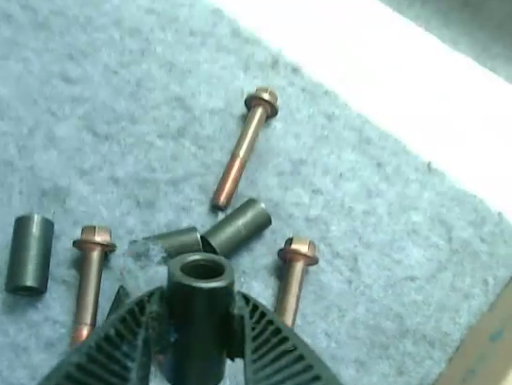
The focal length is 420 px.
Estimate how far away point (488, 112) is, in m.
0.271
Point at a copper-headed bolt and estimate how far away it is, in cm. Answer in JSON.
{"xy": [261, 103], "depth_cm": 23.9}
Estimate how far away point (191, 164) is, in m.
0.235
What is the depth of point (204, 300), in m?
0.106
